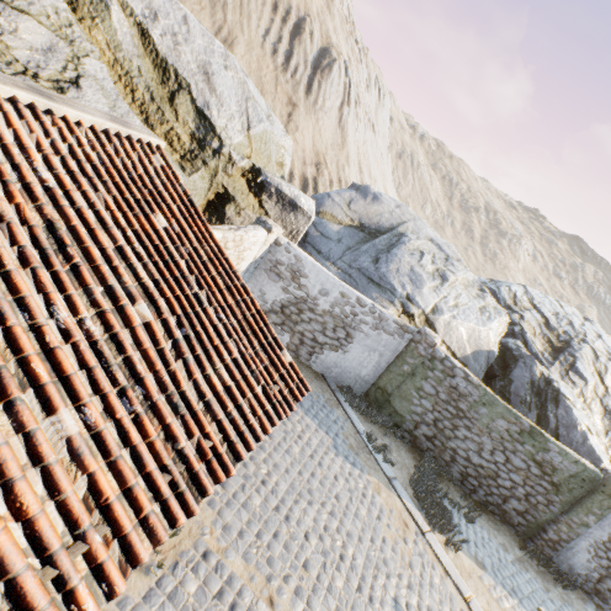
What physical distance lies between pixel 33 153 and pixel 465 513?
41.2 feet

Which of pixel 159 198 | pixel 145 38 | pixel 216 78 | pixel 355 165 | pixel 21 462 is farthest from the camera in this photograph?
pixel 355 165

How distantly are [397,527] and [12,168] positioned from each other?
31.9ft

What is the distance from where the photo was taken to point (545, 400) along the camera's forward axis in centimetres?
1403

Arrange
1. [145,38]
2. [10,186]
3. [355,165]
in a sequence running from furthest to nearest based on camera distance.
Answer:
1. [355,165]
2. [145,38]
3. [10,186]

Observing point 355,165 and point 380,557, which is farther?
point 355,165

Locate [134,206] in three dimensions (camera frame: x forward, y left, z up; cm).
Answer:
(443, 193, 112)

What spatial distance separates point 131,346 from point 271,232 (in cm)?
863

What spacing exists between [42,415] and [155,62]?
11.6m

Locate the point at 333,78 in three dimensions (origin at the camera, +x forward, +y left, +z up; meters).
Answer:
(36.35, -2.58, 21.07)

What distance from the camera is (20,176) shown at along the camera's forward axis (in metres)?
3.39

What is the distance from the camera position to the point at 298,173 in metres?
30.8

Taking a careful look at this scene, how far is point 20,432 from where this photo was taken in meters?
2.38

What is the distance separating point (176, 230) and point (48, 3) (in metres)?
8.32

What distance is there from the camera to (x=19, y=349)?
2.59m

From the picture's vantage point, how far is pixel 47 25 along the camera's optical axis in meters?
8.66

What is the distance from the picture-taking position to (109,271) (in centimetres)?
366

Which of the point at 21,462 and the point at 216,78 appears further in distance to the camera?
the point at 216,78

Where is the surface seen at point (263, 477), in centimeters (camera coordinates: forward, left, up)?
(800, 86, -347)

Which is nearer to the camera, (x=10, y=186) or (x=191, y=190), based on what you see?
(x=10, y=186)

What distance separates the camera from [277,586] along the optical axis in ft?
20.7

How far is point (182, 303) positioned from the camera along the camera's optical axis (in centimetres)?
422

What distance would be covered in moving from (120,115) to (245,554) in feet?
31.2
